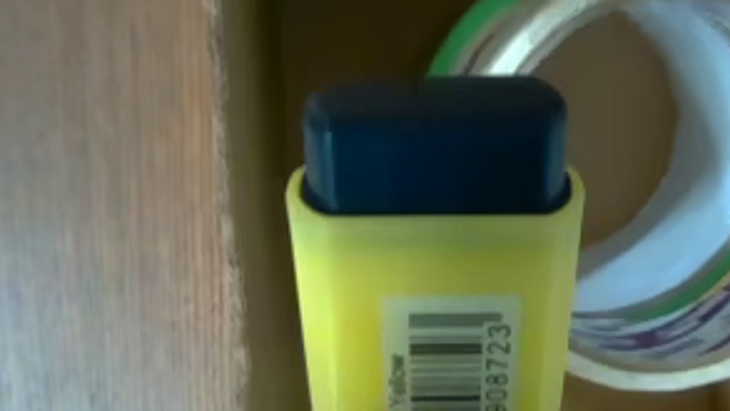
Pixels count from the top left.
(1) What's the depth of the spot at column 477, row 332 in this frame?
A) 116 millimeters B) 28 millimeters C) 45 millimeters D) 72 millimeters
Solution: D) 72 millimeters
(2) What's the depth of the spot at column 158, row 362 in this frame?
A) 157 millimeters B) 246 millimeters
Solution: B) 246 millimeters
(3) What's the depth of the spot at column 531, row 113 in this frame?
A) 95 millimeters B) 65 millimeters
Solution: B) 65 millimeters
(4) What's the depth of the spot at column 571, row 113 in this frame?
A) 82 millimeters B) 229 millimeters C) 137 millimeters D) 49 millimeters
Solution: B) 229 millimeters
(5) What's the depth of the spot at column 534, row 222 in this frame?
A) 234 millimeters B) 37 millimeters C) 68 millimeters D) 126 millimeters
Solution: C) 68 millimeters
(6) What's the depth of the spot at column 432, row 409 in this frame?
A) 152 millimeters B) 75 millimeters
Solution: B) 75 millimeters
